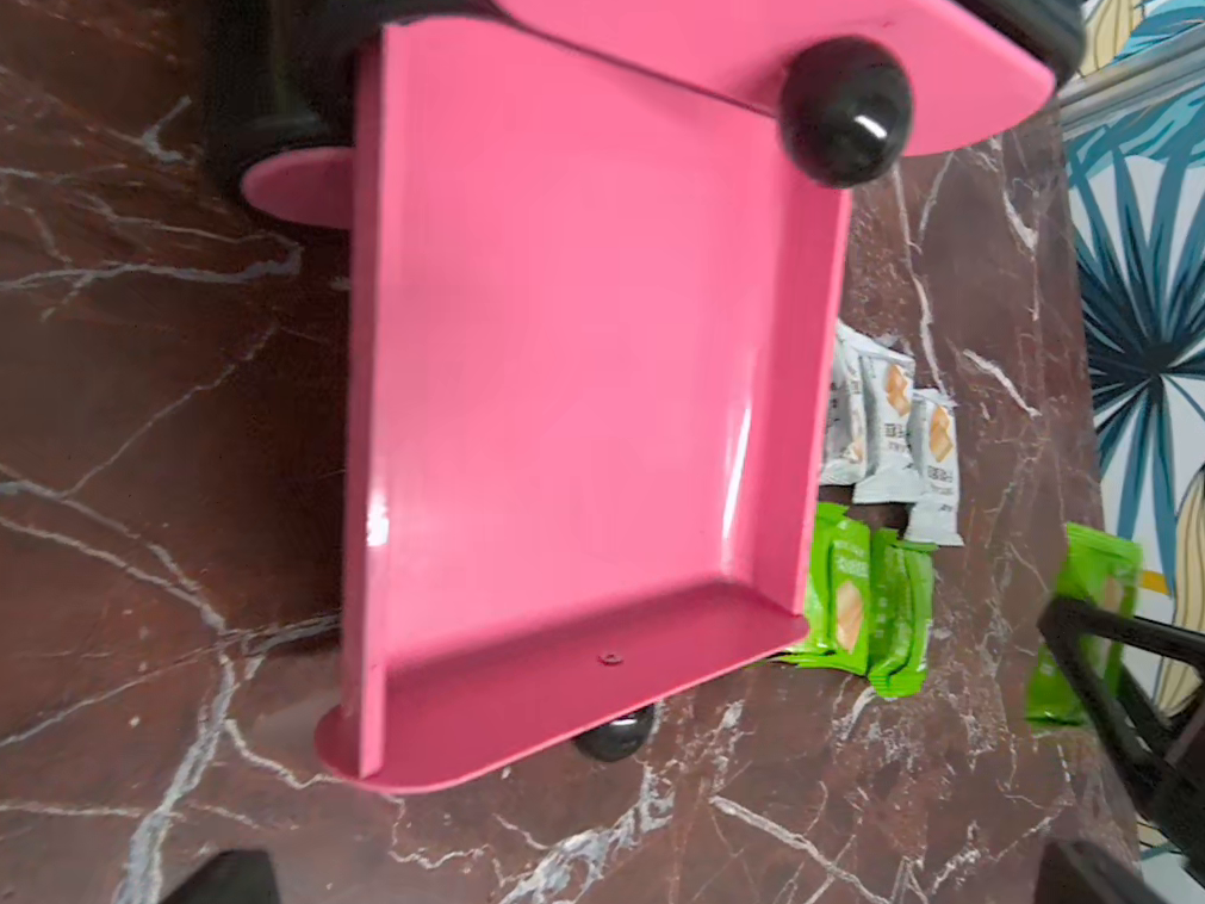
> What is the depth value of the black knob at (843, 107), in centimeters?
17.5 cm
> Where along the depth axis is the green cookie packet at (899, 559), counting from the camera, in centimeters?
42.5 cm
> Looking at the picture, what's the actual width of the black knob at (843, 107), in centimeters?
2.9 cm
